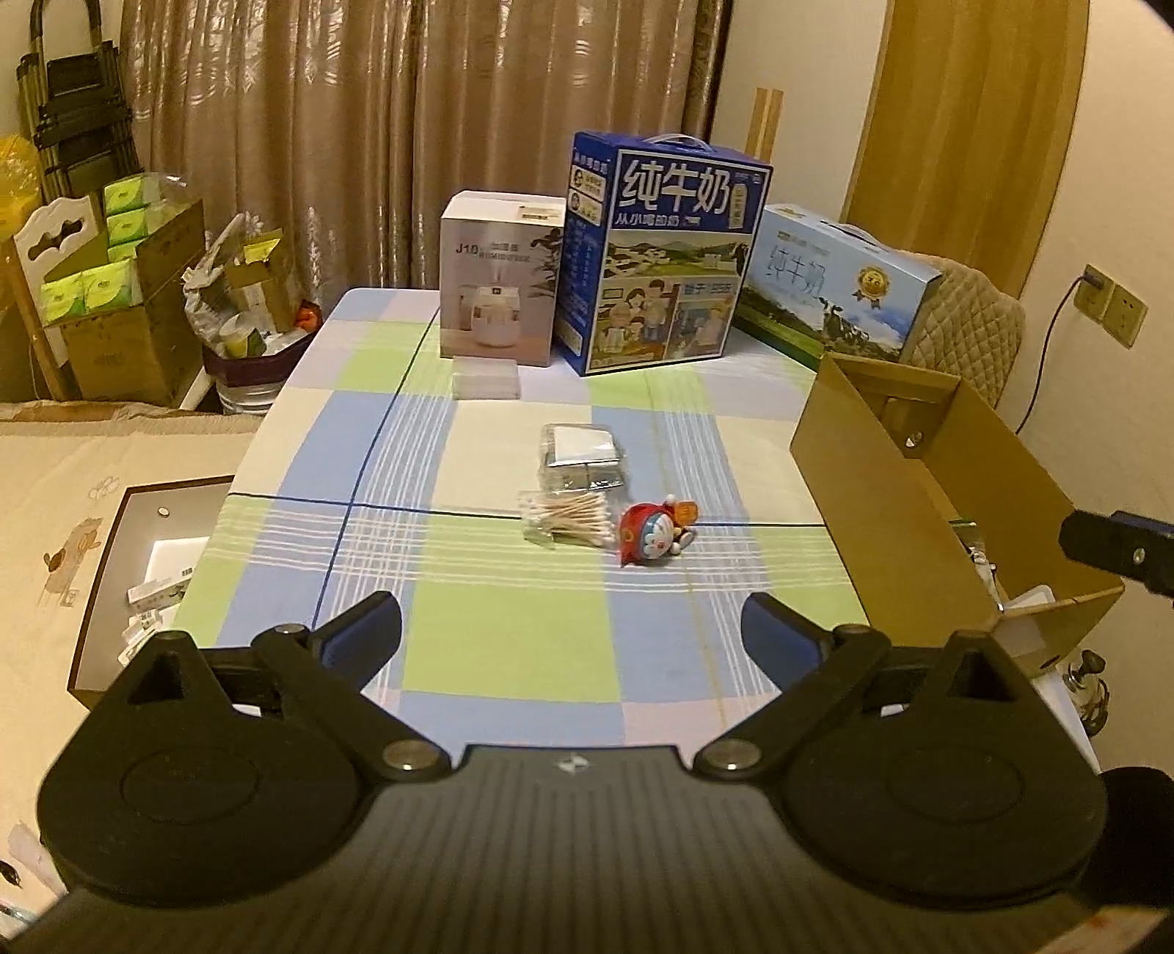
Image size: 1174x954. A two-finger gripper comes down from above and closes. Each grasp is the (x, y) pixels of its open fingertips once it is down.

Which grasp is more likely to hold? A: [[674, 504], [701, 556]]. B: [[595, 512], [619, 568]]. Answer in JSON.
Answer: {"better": "A", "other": "slips"}

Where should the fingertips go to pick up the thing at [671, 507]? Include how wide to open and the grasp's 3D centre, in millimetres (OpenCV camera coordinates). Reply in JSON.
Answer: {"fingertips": [[602, 516], [696, 556]], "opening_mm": 85, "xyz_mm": [61, 58, 444]}

